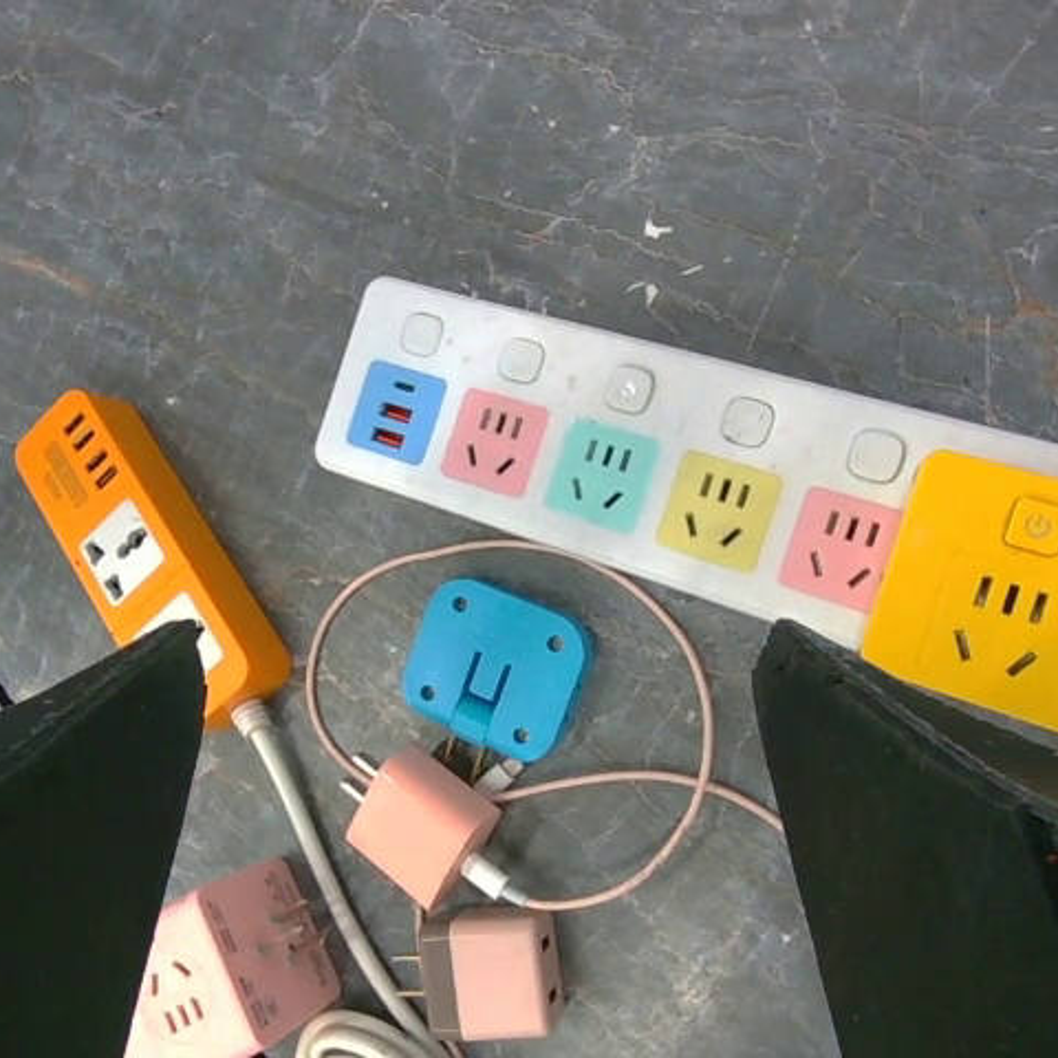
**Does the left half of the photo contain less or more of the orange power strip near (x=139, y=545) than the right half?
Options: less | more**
more

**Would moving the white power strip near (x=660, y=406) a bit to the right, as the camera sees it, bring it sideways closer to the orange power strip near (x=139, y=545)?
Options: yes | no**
no

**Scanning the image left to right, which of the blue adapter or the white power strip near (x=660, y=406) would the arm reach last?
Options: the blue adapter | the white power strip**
the white power strip

